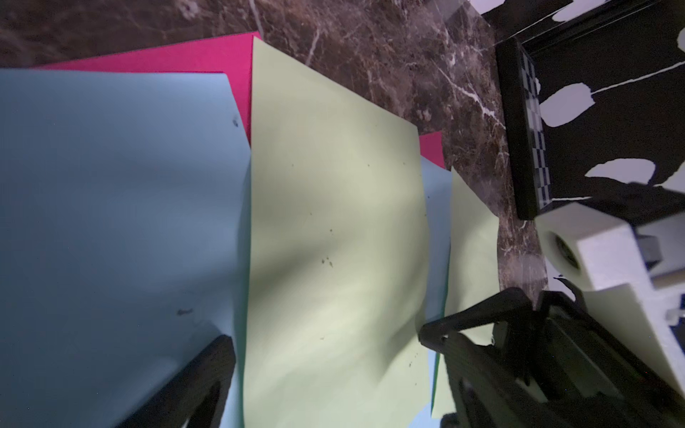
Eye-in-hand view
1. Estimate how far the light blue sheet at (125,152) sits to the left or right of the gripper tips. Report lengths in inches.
left: 2.9 inches
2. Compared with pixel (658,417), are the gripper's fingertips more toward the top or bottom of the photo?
top
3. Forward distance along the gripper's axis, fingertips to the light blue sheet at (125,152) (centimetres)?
~1.9 centimetres
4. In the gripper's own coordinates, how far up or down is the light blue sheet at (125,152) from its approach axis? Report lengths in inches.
up: 2.6 inches
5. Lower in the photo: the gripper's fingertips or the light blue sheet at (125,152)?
the gripper's fingertips
